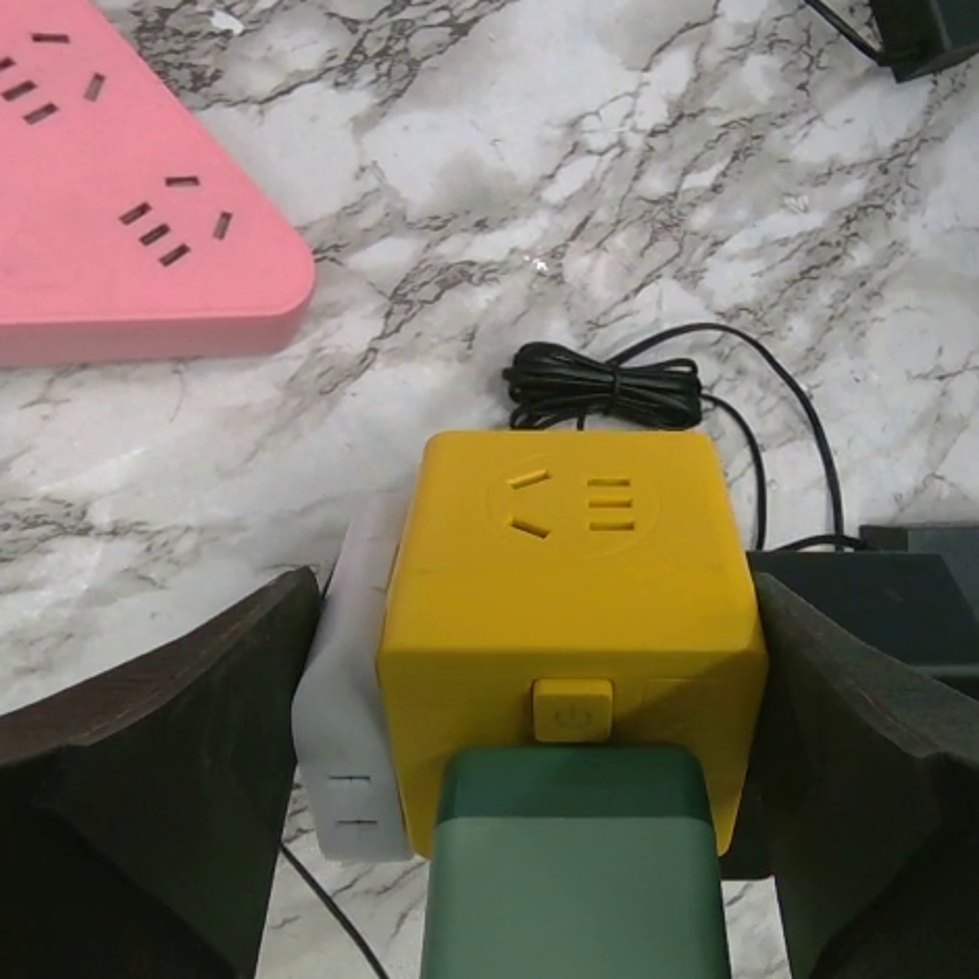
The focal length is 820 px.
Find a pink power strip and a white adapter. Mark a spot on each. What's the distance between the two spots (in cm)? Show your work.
Pink power strip: pixel (73, 223), depth ~ 18.7 cm
White adapter: pixel (338, 719), depth ~ 12.8 cm
Gap across the image ~ 12.5 cm
Depth gap = 18.7 - 12.8 = 5.9 cm
Total distance = sqrt(gap across the image**2 + depth gap**2) = sqrt(12.5**2 + 5.9**2) = 13.8 cm
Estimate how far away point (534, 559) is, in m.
0.132
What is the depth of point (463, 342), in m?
0.253
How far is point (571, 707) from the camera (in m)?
0.120
